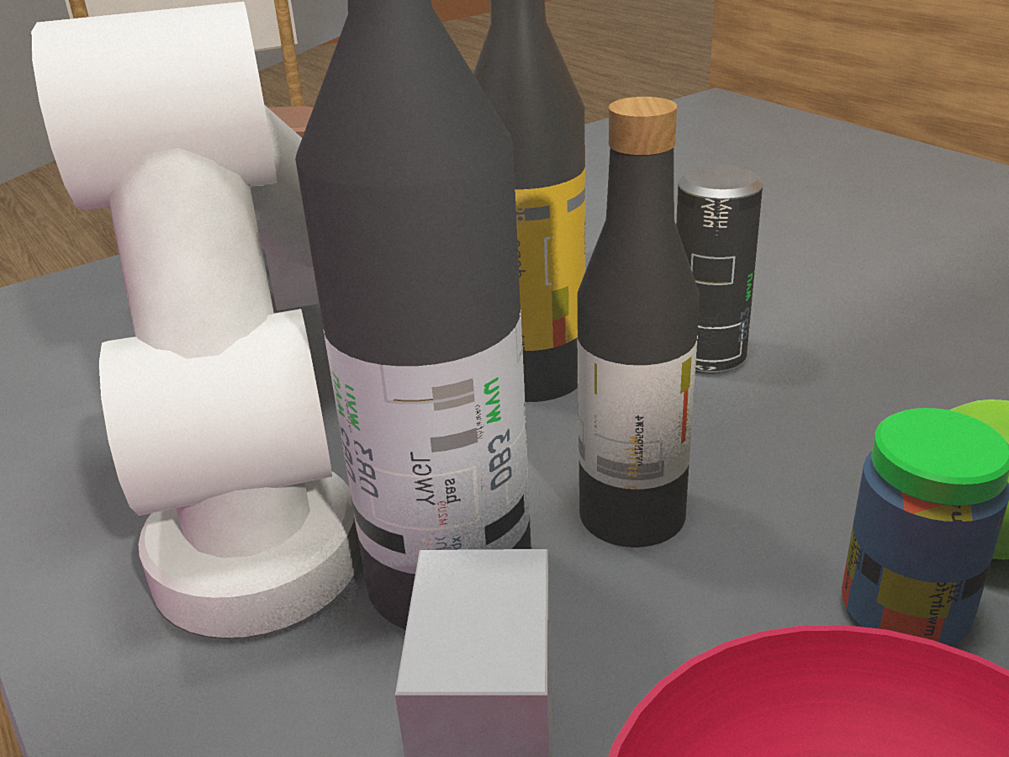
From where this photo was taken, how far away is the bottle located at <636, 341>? 18.2 inches
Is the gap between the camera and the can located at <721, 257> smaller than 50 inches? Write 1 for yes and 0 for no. 1
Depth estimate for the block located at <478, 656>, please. 14.1 inches
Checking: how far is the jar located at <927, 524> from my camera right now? 16.5 inches
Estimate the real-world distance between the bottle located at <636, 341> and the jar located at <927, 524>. 5.9 inches
